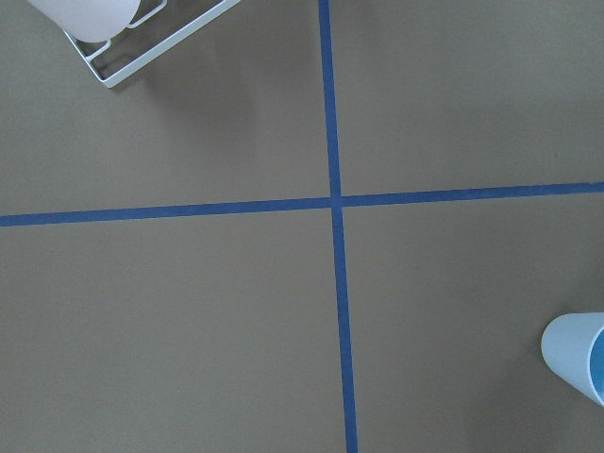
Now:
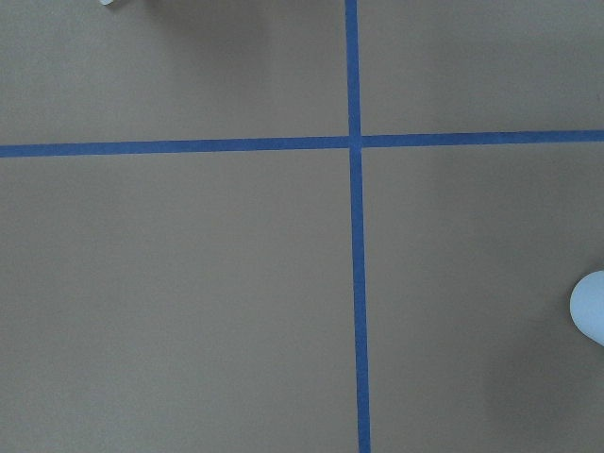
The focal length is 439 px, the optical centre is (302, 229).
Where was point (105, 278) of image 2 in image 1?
[110, 335]
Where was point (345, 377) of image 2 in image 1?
[335, 421]
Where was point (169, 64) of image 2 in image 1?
[167, 138]
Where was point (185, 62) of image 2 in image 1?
[181, 136]
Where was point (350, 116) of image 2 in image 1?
[331, 179]
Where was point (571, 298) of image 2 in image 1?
[542, 340]
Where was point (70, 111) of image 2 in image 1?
[78, 183]
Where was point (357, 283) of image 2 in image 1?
[343, 332]
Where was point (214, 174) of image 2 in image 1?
[209, 235]
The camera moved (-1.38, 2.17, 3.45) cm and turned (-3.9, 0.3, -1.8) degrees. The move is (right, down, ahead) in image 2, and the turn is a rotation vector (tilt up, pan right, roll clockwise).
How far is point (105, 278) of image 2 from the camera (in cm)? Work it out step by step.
Match in image 1: (110, 335)
Lens distortion: small
Corrected for the turn = (110, 335) rotated by (3.9, -0.3, 1.8) degrees = (107, 298)
Shift in y = 298 − 278 = 20 px
Pixels from centre = 298 − 229 = 69 px
Depth = (focal length × move down − pixels from centre × move ahead) ÷ shift = (439 × 2.17 − 69 × 3.45) ÷ 20 = (952.63 − 238.05) ÷ 20 = 714.58 ÷ 20 = 35.7 cm
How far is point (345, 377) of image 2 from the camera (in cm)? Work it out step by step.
Match in image 1: (335, 421)
Lens distortion: small
Corrected for the turn = (335, 421) rotated by (3.9, -0.3, 1.8) degrees = (326, 387)
Shift in x = 326 − 345 = -19 px
Pixels from centre = 326 − 302 = 24 px
Depth = (focal length × move right − pixels from centre × move ahead) ÷ shift = (439 × (-1.38) − 24 × 3.45) ÷ (-19) = (-605.82 − 82.8) ÷ (-19) = -688.62 ÷ (-19) = 36.2 cm
